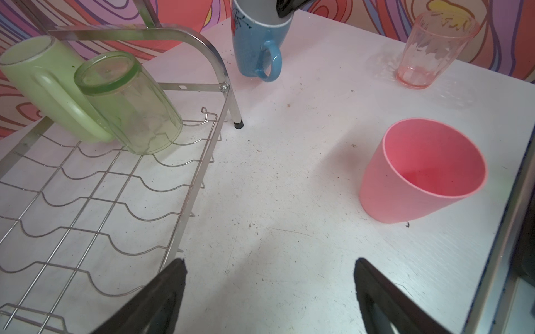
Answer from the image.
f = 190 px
Rejecting the object shown lower in the frame, which of the pink tumbler or the pale-green handled mug at (x=49, y=58) would be chosen?
Answer:
The pale-green handled mug
To stack the blue mug at (x=259, y=28) on top of the pale-green handled mug at (x=49, y=58), which way across the picture must the blue mug at (x=259, y=28) be moved, right or left?
Answer:
Left
Turn the picture a quarter turn counterclockwise: would the blue mug at (x=259, y=28) be above or below the pale-green handled mug at (x=49, y=58)?
Answer:
Above
Moving the dish rack at (x=75, y=188) the least distance sideways to touch a side border, which border, right or left, would it touch?
Answer:
Left
Reading the image line by line, starting at the top like a page of text, which of the blue mug at (x=259, y=28) or the pink tumbler comes earlier?
Answer:
The blue mug
